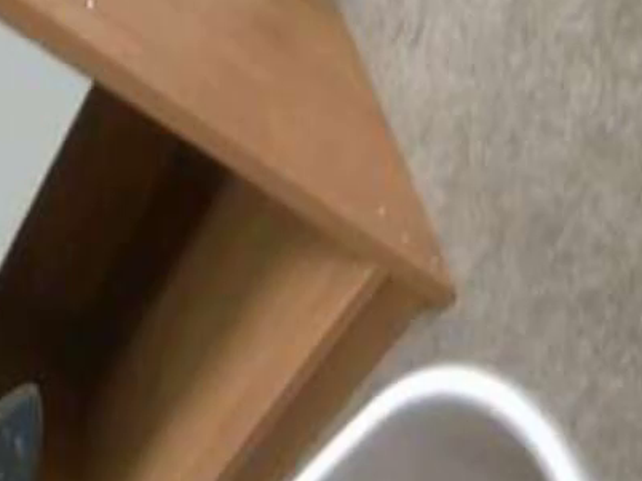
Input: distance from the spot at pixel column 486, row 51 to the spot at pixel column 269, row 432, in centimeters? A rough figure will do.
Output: 28 cm
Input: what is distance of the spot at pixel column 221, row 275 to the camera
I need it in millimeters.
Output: 679 mm
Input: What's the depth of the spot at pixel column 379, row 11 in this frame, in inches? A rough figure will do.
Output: 29 in
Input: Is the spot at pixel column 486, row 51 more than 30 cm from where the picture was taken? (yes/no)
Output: yes
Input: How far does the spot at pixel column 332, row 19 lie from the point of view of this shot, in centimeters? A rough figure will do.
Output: 75 cm
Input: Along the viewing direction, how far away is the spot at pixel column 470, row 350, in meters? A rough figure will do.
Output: 0.55 m
